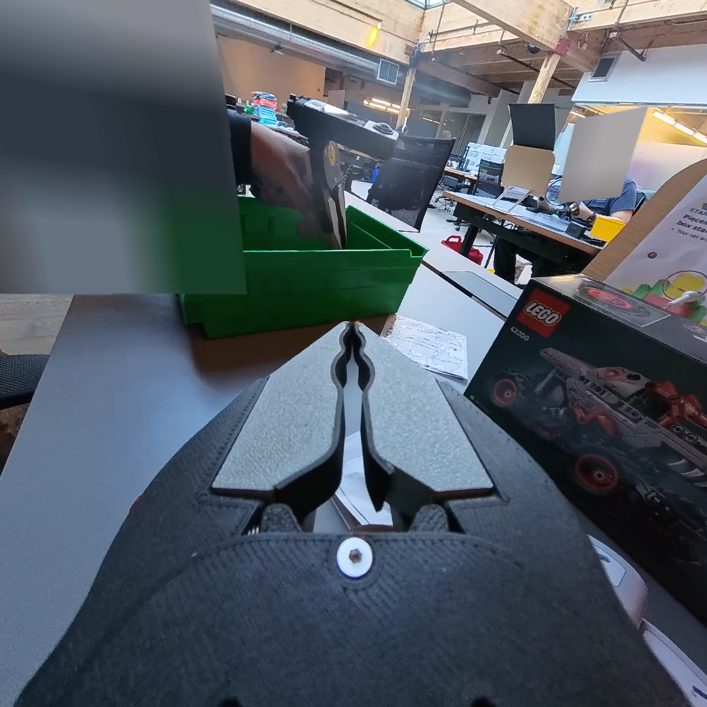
the depth at the point at (602, 15), in millimeters? Use a full sentence.

Looking through the camera, the point at (602, 15) is about 4921 millimeters away.

Depth reading at the point at (312, 234), in millimeters? Tell me briefly.

The point at (312, 234) is at a depth of 426 millimeters.

Which of the point at (1, 391) and the point at (629, 453) is at the front, depth-wise? Use a full sentence.

Of the point at (1, 391) and the point at (629, 453), the one in front from the camera's view is the point at (629, 453).

